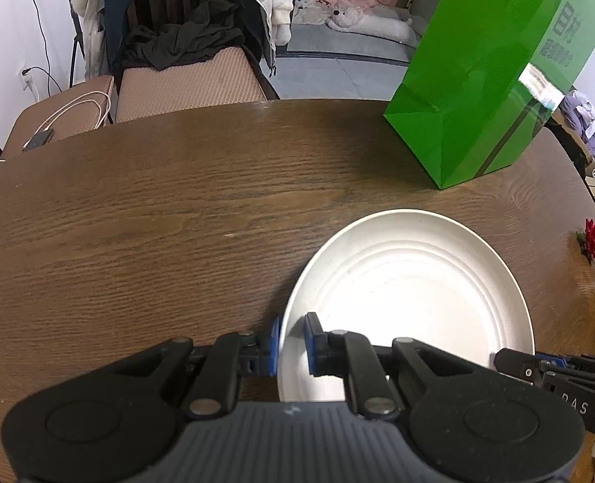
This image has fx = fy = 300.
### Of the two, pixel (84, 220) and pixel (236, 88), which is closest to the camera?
Pixel (84, 220).

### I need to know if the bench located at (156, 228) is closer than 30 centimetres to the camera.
Yep.

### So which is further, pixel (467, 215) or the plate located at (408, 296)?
Pixel (467, 215).

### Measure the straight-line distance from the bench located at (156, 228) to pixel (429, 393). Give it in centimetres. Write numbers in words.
Twenty centimetres.

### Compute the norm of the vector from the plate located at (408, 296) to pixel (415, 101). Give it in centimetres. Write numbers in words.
Eighteen centimetres.

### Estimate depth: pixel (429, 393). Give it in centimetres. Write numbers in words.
Six centimetres.

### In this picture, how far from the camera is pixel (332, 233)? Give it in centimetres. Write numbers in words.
Twenty-two centimetres.

